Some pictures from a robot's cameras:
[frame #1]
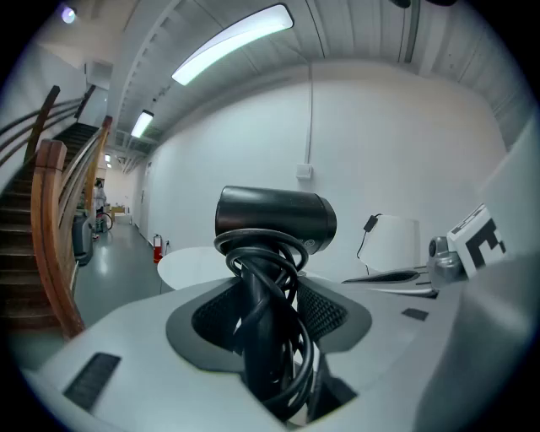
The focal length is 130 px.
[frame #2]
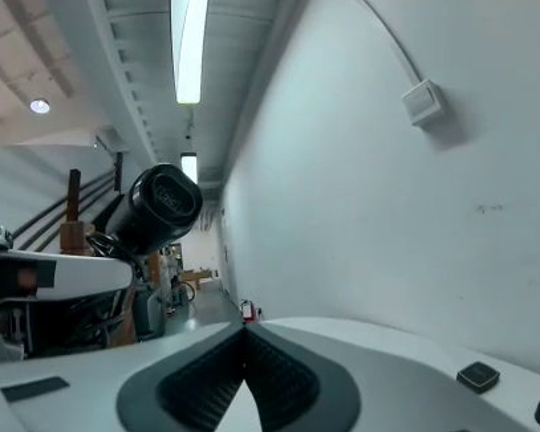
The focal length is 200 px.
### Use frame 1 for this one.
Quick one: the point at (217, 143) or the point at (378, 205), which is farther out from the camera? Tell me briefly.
The point at (217, 143) is more distant.

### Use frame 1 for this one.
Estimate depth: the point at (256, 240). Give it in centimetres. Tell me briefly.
It's 10.5 centimetres away.

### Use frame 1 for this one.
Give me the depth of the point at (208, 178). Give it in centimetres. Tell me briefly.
I'd estimate 116.0 centimetres.

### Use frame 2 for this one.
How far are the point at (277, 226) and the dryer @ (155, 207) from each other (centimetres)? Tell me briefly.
Roughly 123.7 centimetres.

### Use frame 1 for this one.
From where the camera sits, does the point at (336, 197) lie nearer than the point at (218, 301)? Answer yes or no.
no

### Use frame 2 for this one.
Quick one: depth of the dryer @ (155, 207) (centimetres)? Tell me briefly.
I'd estimate 15.6 centimetres.

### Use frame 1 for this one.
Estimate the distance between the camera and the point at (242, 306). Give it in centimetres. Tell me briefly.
I'd say 9.8 centimetres.

